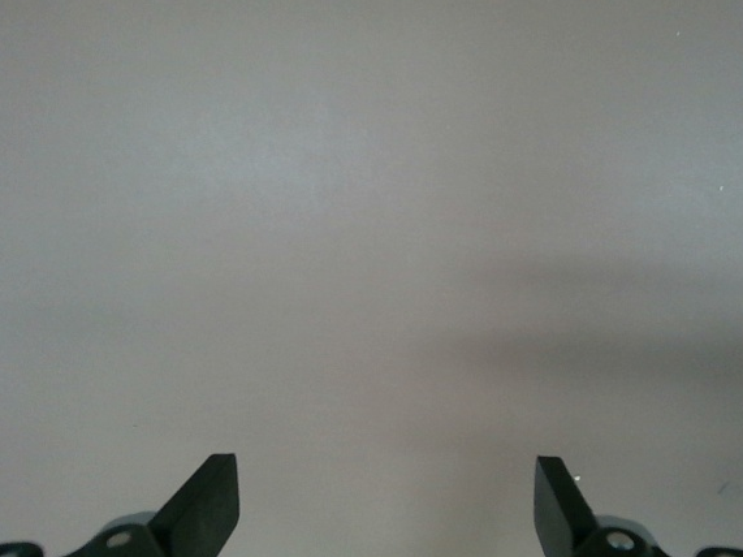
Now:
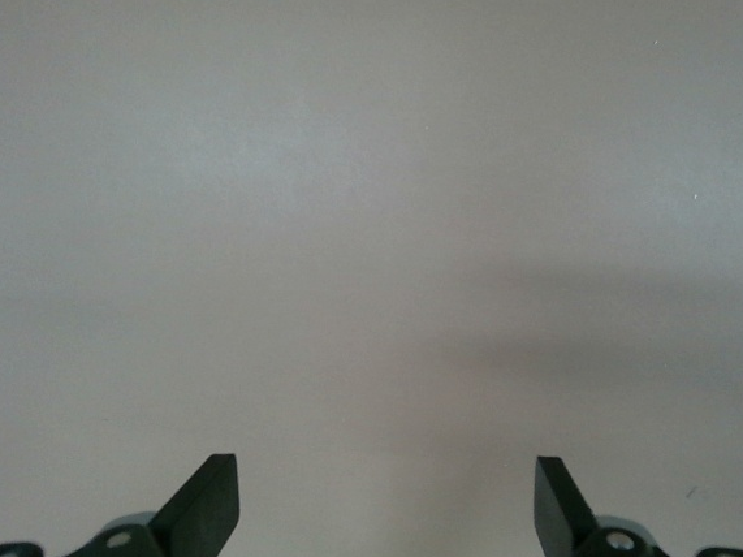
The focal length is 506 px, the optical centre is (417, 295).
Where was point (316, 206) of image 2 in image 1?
[339, 208]
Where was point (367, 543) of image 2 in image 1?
[396, 545]
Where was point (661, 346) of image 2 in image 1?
[689, 341]
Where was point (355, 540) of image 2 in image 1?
[384, 543]
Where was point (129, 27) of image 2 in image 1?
[151, 37]
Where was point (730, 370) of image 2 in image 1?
out of view
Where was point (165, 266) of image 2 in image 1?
[190, 272]
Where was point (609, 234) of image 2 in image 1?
[634, 229]
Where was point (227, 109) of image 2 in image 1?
[248, 115]
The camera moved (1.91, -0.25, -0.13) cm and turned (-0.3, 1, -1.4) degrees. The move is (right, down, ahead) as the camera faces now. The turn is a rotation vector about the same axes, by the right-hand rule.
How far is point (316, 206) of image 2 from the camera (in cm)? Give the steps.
Match in image 1: (339, 208)
Lens distortion: small
Corrected for the turn = (339, 208) rotated by (0.3, -1, 1.4) degrees = (332, 203)
Shift in x = 332 − 316 = 16 px
Pixels from centre = 332 − 417 = -85 px
Depth = (focal length × move right − pixels from centre × move ahead) / shift = (506 × 1.91 − (-85) × (-0.13)) / 16 = (966.46 − 11.05) / 16 = 955.41 / 16 = 59.7 cm
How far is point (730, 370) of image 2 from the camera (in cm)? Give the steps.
Match in image 1: out of view, so can't triangulate
Depth ≈ 62.3 cm
